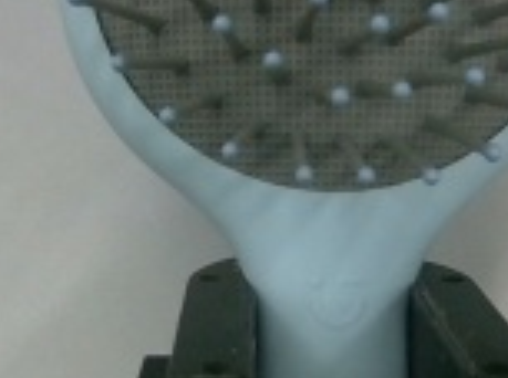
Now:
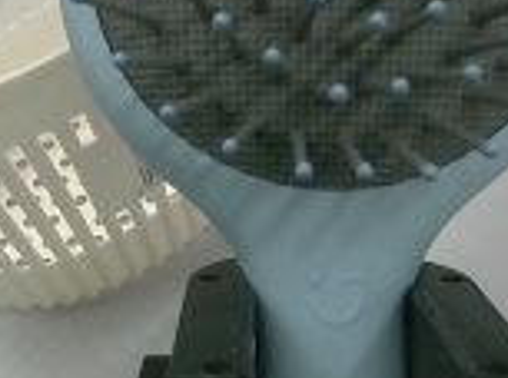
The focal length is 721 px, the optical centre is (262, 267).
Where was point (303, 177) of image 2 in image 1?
moved
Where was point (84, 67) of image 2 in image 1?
moved
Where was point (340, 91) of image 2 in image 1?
moved
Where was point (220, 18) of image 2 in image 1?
moved
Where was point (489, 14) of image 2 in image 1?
moved
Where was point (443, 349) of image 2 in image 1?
on the gripper
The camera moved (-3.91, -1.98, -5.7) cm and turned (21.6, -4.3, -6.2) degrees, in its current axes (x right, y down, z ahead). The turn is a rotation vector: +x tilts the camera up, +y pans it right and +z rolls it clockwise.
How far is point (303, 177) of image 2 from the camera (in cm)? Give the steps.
In image 1: it moved, so can't triangulate
Estimated depth ≈ 8.4 cm
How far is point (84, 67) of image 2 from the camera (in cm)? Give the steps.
In image 1: it moved, so can't triangulate
Estimated depth ≈ 8.8 cm
